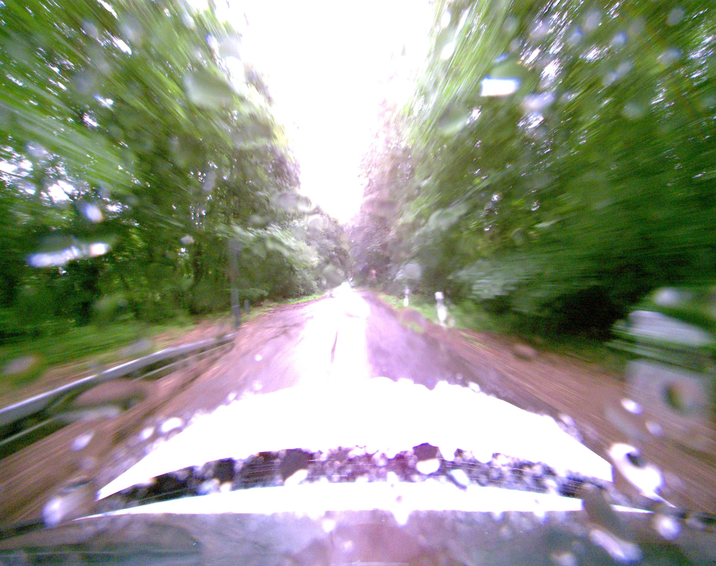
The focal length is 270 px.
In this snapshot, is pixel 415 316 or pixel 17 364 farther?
pixel 415 316

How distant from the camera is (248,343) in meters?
7.12

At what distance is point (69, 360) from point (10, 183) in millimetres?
3917

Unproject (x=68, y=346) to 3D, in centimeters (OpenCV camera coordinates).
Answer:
(-660, 145, 600)

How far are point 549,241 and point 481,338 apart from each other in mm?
2977

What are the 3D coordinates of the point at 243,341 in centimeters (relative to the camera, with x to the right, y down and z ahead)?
(-335, 167, 752)

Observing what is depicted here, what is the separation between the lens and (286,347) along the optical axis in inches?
255

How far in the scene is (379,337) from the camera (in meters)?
7.47

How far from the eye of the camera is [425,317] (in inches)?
431

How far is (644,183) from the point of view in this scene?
3.68 meters

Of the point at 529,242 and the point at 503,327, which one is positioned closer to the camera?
the point at 529,242

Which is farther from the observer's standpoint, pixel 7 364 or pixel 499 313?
pixel 499 313

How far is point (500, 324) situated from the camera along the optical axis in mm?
7826

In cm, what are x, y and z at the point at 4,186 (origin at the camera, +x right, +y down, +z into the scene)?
(-528, -138, 394)

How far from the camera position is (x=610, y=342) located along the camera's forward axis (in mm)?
5706

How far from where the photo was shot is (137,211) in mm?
9214

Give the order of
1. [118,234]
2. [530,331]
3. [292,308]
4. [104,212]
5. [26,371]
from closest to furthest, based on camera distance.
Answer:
[26,371], [530,331], [104,212], [118,234], [292,308]

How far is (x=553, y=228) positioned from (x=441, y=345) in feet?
14.0

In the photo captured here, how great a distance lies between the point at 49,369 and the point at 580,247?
10.8m

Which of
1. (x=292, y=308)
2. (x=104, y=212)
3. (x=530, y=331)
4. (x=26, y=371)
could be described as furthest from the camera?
(x=292, y=308)

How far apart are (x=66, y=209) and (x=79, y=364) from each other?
5923mm

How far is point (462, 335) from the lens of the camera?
7.19 m

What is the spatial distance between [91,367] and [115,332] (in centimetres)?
223
